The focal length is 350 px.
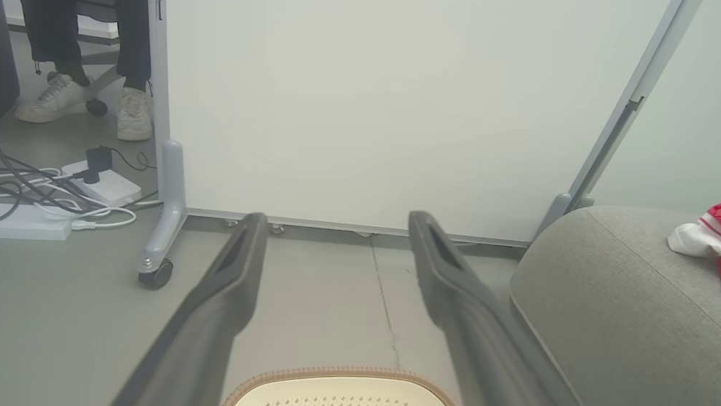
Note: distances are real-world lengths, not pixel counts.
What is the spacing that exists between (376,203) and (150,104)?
983 millimetres

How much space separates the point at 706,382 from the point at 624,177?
677 millimetres

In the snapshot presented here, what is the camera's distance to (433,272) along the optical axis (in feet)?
0.25

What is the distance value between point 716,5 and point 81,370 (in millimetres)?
1383

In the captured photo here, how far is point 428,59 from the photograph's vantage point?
2.297 feet

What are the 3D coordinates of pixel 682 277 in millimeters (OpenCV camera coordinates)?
(427, 99, 468)

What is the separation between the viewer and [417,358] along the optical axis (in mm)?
691

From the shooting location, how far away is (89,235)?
772mm

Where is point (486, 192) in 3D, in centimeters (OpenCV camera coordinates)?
(31.8, -2.7, 89.9)

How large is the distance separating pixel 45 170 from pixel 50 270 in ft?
1.55

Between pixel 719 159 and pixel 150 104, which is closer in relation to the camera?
pixel 719 159

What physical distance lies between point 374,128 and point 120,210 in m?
0.68

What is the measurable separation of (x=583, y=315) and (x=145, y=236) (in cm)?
90.0

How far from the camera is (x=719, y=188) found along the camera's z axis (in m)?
1.00

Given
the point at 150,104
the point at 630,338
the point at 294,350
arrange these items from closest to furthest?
the point at 630,338 < the point at 294,350 < the point at 150,104

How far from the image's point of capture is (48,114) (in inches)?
48.03

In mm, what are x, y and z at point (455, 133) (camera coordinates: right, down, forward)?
(214, -157, 796)

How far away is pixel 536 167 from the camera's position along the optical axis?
2.871 feet

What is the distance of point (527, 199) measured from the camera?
92.7 centimetres

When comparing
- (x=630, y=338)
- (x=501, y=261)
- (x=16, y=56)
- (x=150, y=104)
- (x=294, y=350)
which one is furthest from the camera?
(x=16, y=56)

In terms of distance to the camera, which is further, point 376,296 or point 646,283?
point 376,296

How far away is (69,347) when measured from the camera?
549 millimetres

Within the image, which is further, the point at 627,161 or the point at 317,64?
the point at 627,161
